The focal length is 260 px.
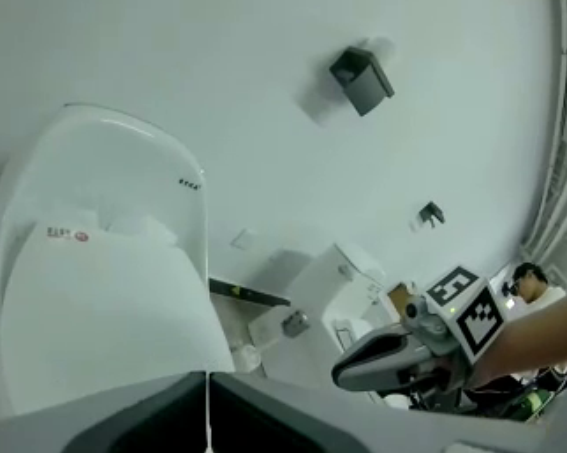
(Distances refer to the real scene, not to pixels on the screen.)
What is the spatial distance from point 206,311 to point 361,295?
0.902 metres

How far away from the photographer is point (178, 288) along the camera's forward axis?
0.442 meters

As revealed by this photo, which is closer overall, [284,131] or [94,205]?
[94,205]

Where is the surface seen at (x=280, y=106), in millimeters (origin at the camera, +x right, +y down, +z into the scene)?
(3, -366, 796)

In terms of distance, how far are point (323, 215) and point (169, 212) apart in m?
0.821

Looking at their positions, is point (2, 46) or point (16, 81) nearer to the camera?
point (2, 46)

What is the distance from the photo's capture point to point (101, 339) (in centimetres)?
26.6

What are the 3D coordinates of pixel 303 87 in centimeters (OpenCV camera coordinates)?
(7.6, -42.3, 78.9)

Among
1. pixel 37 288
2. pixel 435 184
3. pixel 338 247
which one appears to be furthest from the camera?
pixel 435 184

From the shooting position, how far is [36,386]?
0.551ft

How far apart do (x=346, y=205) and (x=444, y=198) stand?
33.19 inches

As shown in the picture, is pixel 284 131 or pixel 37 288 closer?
pixel 37 288

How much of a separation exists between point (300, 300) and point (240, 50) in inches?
36.98

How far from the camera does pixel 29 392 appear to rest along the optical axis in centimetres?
15.9

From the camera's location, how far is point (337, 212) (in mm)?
1249

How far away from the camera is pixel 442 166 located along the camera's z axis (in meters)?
1.414

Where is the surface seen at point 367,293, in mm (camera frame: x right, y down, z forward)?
(395, 303, 1243)

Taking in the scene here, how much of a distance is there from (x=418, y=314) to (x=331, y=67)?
2.491 feet

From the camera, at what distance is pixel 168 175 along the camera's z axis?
1.548 ft

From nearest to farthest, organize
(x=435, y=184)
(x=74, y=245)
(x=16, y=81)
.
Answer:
1. (x=74, y=245)
2. (x=16, y=81)
3. (x=435, y=184)

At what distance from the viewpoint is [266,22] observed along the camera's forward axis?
61.7 centimetres

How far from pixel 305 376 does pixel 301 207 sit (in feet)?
2.270

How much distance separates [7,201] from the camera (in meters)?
0.234
